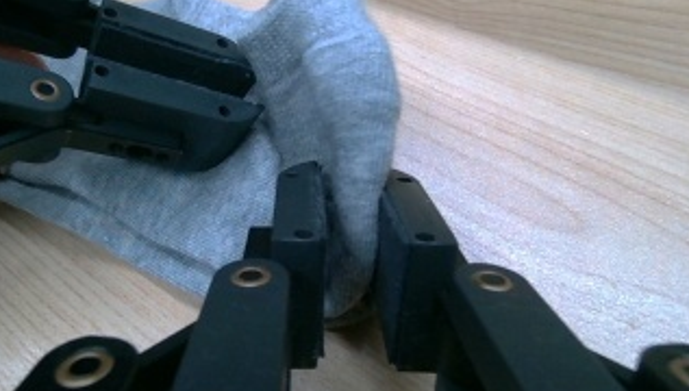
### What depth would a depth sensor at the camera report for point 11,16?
9.7 cm

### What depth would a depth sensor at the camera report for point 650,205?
11.1 cm

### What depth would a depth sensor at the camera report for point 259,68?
10.2 cm

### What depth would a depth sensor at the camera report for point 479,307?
6.3 cm

